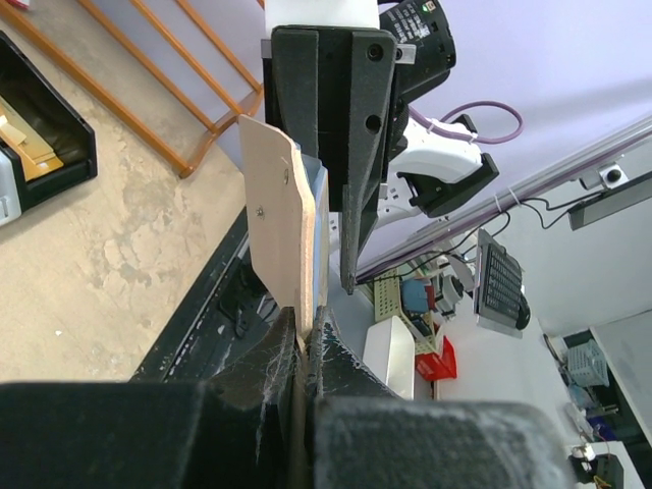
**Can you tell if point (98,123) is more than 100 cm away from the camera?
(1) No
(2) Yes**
1

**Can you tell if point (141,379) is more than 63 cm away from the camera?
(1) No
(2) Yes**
1

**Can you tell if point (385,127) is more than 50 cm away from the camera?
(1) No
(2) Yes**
1

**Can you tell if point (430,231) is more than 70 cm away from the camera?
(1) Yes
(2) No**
1

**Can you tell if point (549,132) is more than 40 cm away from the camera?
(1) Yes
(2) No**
1

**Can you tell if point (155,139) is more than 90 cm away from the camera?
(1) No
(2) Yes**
1

